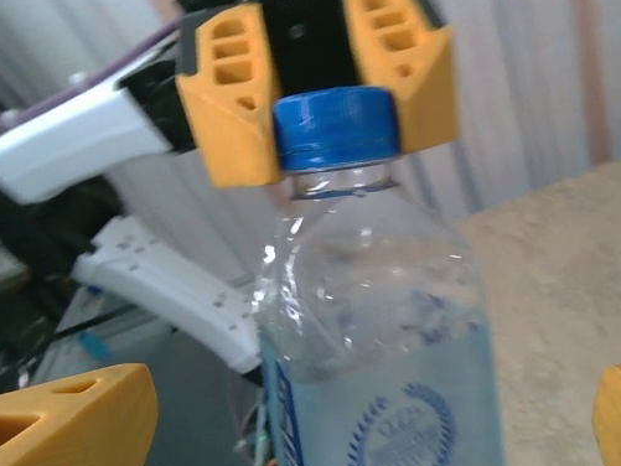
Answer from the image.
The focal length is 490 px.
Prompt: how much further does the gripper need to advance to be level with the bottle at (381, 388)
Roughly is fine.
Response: 0.01 meters.

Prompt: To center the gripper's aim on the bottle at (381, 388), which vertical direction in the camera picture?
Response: Down.

